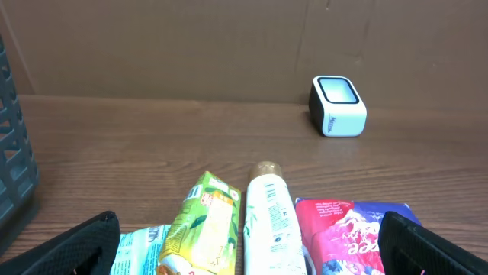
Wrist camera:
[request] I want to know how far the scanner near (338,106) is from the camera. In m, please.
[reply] 0.478 m
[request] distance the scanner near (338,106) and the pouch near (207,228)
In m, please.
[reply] 0.355 m
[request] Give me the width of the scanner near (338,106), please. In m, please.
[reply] 0.115 m
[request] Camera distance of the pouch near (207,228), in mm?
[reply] 240 mm
